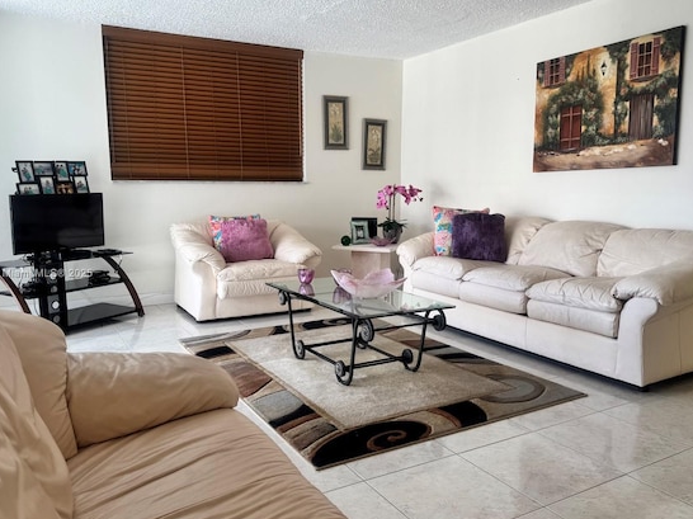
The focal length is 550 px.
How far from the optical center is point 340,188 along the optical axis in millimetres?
5796

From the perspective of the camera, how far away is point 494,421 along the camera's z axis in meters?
2.54

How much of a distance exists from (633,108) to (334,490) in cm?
331

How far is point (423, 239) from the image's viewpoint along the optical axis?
459cm

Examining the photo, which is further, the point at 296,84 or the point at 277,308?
the point at 296,84

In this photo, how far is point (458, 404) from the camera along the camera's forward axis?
2.72 metres

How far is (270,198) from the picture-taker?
5439 millimetres

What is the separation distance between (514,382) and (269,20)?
3354mm

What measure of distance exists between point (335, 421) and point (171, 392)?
1096 millimetres

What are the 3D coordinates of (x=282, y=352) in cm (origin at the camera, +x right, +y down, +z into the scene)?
(-42, 60, 352)

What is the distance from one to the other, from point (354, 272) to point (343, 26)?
2.23m

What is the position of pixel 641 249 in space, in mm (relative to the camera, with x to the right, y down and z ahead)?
(1853, -62, 3472)

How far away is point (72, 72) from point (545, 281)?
13.2ft

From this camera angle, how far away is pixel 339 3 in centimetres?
405

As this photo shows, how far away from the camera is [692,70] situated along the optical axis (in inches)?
138

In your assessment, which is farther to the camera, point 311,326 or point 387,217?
point 387,217

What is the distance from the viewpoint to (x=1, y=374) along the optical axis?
1104 millimetres

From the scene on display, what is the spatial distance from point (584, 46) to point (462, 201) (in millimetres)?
1675

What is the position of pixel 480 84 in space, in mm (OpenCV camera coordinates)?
(1210, -1582, 5014)

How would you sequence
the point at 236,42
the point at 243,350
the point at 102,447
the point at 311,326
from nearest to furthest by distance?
the point at 102,447 < the point at 243,350 < the point at 311,326 < the point at 236,42

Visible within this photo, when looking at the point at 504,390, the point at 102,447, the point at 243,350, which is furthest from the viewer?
the point at 243,350

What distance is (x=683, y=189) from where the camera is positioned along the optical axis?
358 cm

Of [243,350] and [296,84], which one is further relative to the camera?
[296,84]
